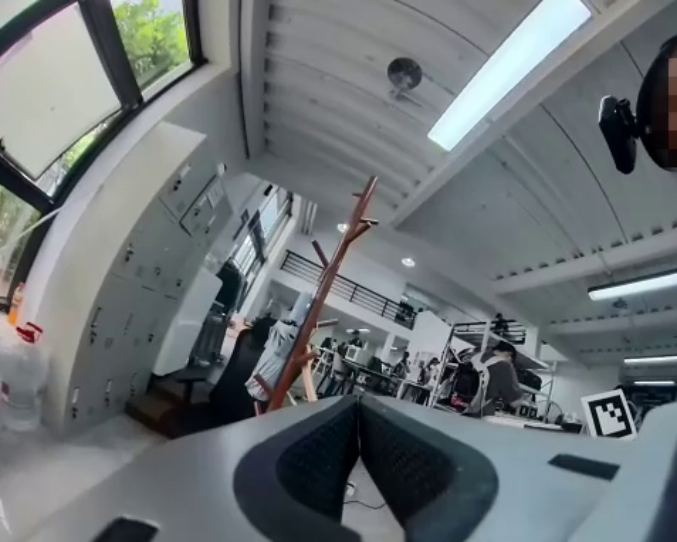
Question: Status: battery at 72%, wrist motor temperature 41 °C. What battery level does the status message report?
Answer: The battery is reported at 72%.

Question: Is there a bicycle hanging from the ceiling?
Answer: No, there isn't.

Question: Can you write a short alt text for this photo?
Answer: A tilted wide-angle view of a bright workspace with a wooden coat stand behind a gripper.

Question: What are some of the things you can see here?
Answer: Coat stand, lockers, windows, ceiling lights, shelving, a person, plastic bottles

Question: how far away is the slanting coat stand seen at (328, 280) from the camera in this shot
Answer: ~63 cm

